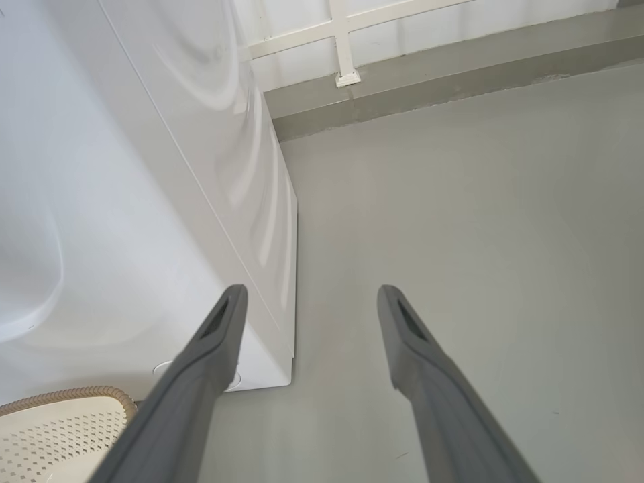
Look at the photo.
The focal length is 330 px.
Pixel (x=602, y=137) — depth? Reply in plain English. 64.4 centimetres, roughly.
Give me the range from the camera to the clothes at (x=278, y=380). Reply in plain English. I don't see any clothes in this image.
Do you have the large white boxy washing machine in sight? yes
